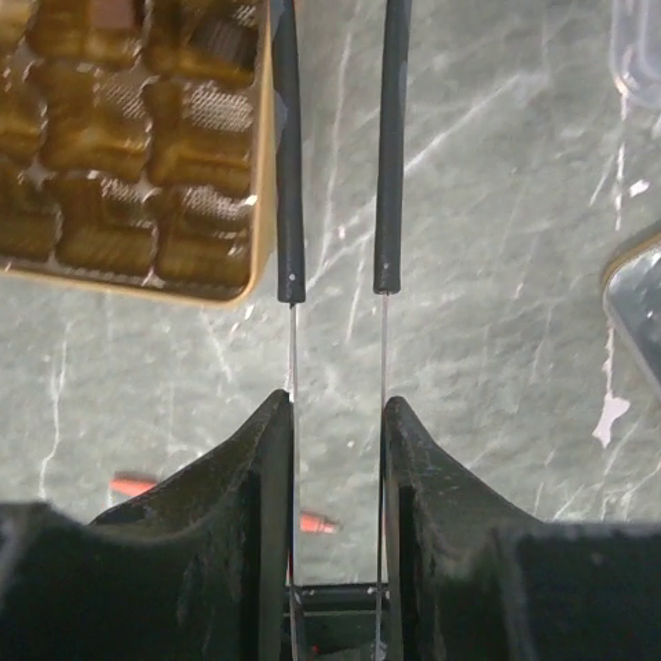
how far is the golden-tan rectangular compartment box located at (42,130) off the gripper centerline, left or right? 12.6 centimetres left
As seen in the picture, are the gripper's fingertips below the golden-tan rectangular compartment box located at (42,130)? yes
